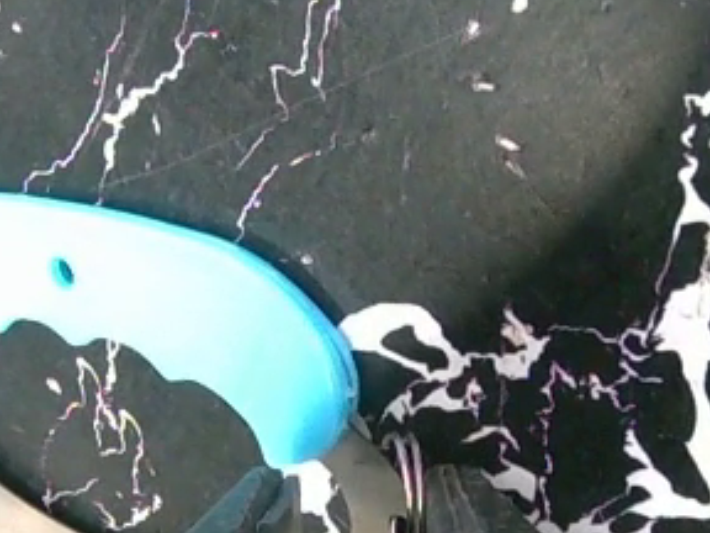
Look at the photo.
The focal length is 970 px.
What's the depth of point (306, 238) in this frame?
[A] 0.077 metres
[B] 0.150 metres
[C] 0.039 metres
[B]
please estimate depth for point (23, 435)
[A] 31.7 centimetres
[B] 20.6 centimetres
[B]
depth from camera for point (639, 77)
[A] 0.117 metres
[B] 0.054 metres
[A]
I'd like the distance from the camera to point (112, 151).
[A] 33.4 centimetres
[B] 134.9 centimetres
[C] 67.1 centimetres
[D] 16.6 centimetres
[D]
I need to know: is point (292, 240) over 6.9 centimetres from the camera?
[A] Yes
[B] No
[A]
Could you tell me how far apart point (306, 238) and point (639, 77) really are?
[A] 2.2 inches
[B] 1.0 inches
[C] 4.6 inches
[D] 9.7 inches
[A]
